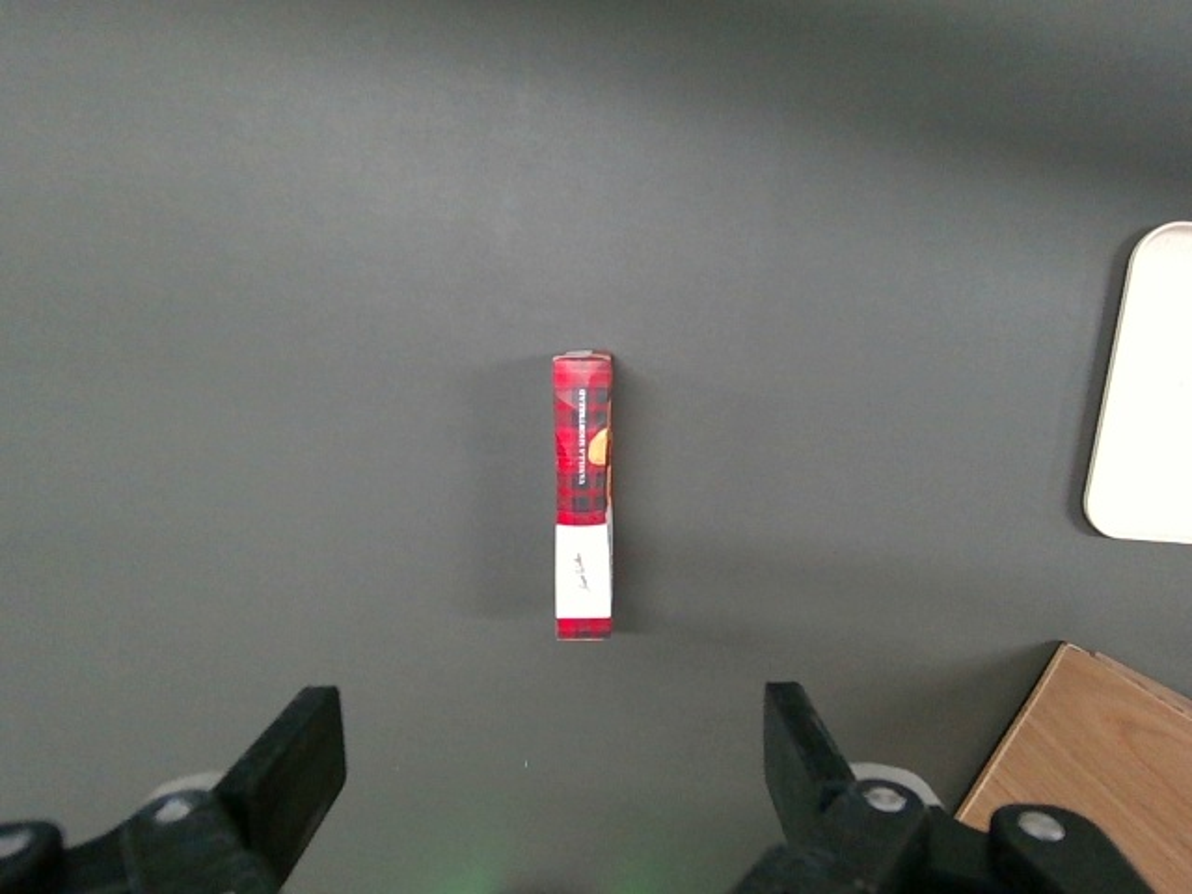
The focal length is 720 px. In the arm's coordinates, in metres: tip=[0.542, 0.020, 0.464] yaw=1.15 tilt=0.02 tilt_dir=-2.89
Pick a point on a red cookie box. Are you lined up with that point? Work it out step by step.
Red cookie box: pixel (582, 490)
Where the gripper would land: (587, 454)
Gap right in the picture ≈ -0.004 m
Gap up in the picture ≈ -0.027 m
Picture right, in the arm's axes = (cos(yaw), sin(yaw)) = (cos(1.15), sin(1.15)) = (0.408, 0.913)
Picture up, in the arm's axes = (-sin(yaw), cos(yaw)) = (-0.913, 0.408)
Move = gap right · picture right + gap up · picture up = -0.004 · (0.408, 0.913) + (-0.027) · (-0.913, 0.408) = (0.023, -0.015) m
Goal = tip + move = (0.542, 0.020) + (0.023, -0.015) = (0.565, 0.005) m
Distance to move = √(0.023² + (-0.015)²) = 0.027 m
Lined up (within 0.02 m)? 0.027 ≥ 0.02, so no
